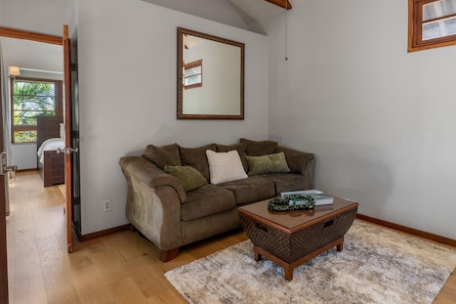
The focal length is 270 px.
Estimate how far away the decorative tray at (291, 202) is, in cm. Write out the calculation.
Edges: (267, 205), (314, 201)
Real span ≈ 38.8 cm
Span in the image = √((314 − 267)² + (205 − 201)²) = 47 px
Depth = focal length × real span / span in the image = 270 × 38.8 / 47 = 222.9 cm
